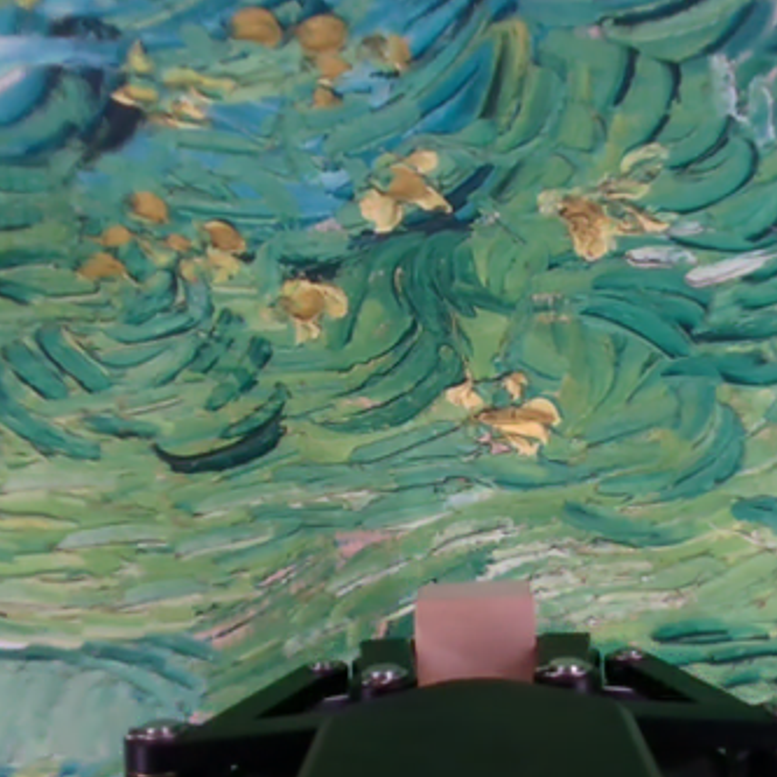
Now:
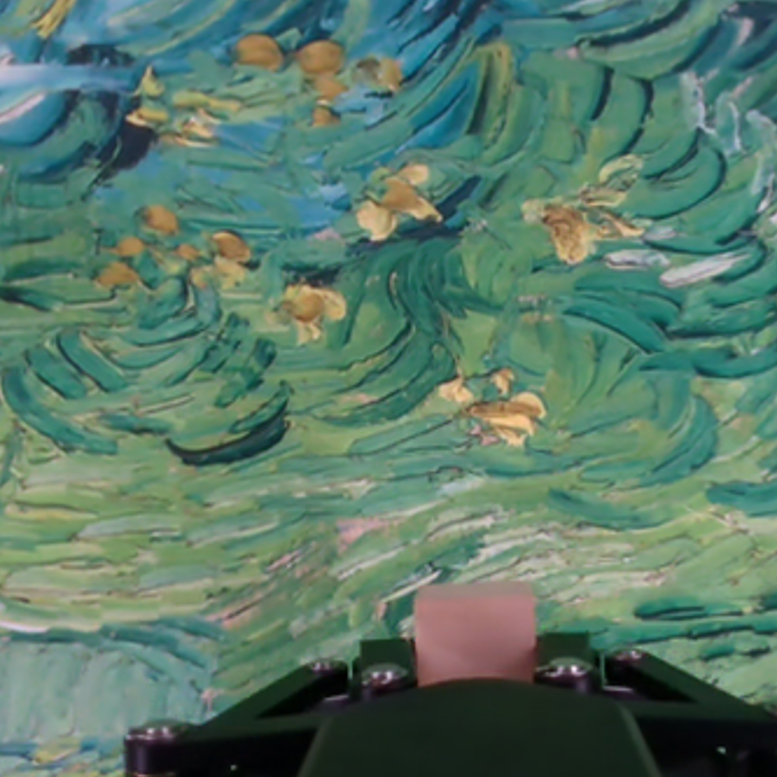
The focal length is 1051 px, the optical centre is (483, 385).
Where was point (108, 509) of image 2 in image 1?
[90, 518]
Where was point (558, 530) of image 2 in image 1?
[573, 546]
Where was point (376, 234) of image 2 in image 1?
[381, 226]
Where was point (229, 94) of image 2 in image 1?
[223, 72]
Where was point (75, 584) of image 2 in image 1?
[55, 598]
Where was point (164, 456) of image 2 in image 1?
[151, 462]
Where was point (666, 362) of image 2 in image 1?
[690, 368]
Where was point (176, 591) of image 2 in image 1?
[163, 607]
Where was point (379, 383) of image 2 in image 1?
[382, 387]
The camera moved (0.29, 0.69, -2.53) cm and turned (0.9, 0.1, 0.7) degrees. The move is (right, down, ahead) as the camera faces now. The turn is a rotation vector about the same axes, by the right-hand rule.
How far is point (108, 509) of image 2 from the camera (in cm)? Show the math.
Same point in image 1: (90, 518)
Lens distortion: small
With the camera's turn undone = (90, 518) rotated by (-0.9, -0.1, -0.7) degrees = (89, 540)
Parallax in y = 540 - 509 = 31 px
Pixels from centre = 540 - 385 = 155 px
Depth = (focal length * move down - pixels from centre * move ahead) / parallax = (1051 * 0.69 - 155 * (-2.53)) / 31 = (725.19 - (-392.15)) / 31 = 1117.34 / 31 = 36.0 cm
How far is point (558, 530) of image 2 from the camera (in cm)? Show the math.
Same point in image 1: (573, 546)
Lens distortion: small
With the camera's turn undone = (573, 546) rotated by (-0.9, -0.1, -0.7) degrees = (573, 562)
Parallax in y = 562 - 530 = 32 px
Pixels from centre = 562 - 385 = 177 px
Depth = (focal length * move down - pixels from centre * move ahead) / parallax = (1051 * 0.69 - 177 * (-2.53)) / 32 = (725.19 - (-447.81)) / 32 = 1173 / 32 = 36.7 cm
